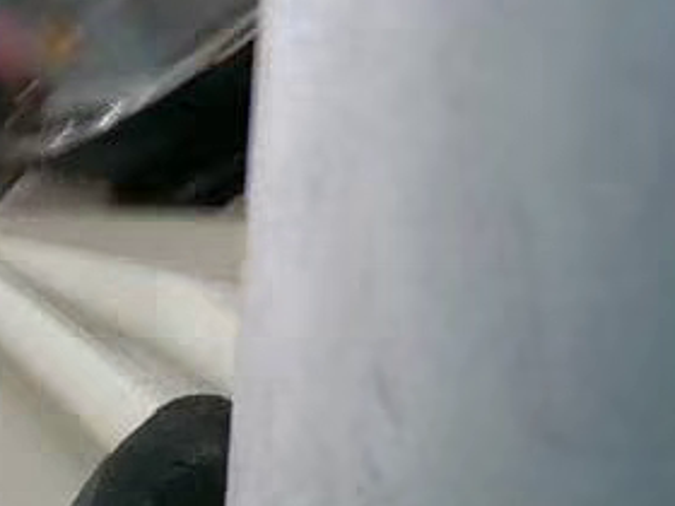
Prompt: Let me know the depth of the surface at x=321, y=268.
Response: 60 mm.

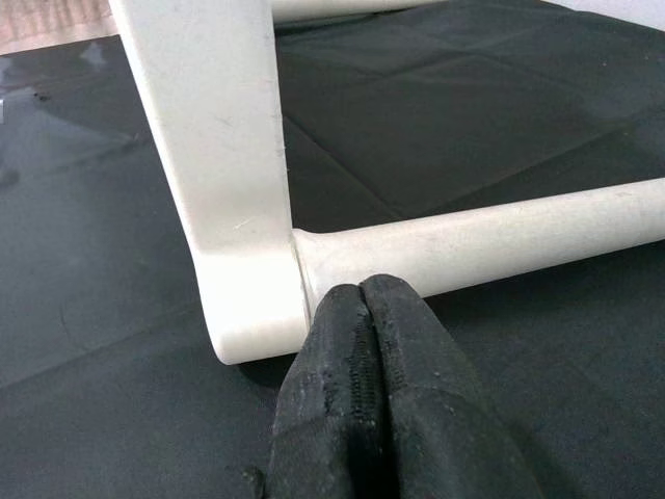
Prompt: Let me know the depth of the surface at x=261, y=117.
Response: 153 mm.

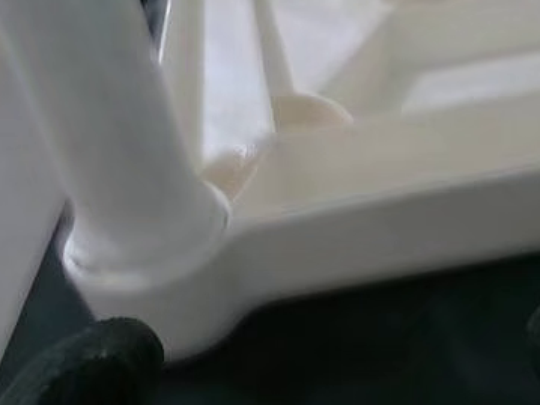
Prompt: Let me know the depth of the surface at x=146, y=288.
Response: 170 mm.

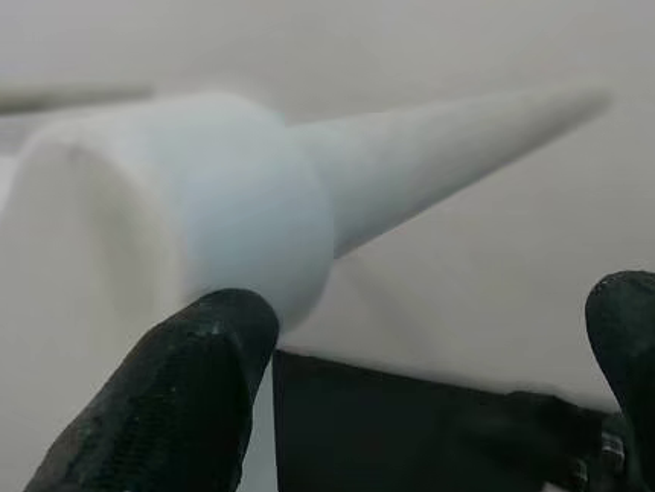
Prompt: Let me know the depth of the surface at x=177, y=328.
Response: 82 mm.

